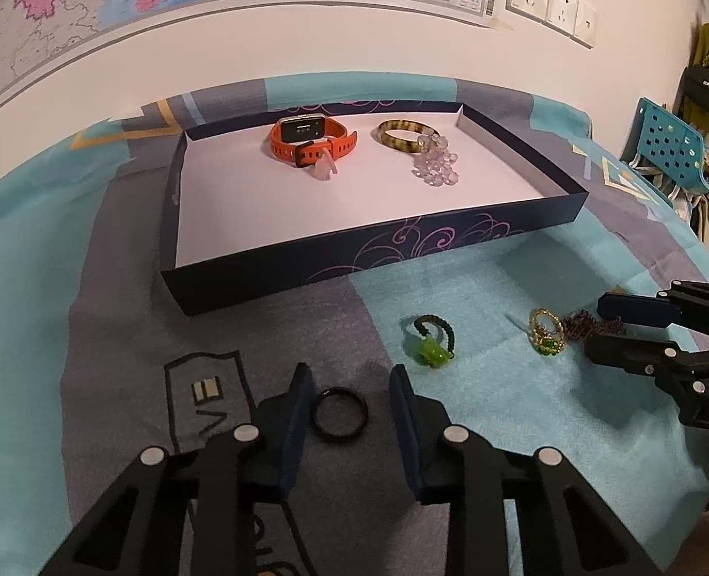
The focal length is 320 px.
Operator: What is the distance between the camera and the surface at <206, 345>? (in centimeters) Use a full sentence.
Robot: The estimated depth of the surface at <206, 345> from the camera is 13.3 cm.
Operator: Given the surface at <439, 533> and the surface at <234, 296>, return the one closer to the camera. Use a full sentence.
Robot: Between the surface at <234, 296> and the surface at <439, 533>, the nearer to the camera turns out to be the surface at <439, 533>.
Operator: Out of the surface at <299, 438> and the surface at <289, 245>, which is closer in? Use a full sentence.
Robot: Looking at the surface at <299, 438> and the surface at <289, 245>, what sits nearer the lens is the surface at <299, 438>.
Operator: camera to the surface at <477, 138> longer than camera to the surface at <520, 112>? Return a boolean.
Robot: false
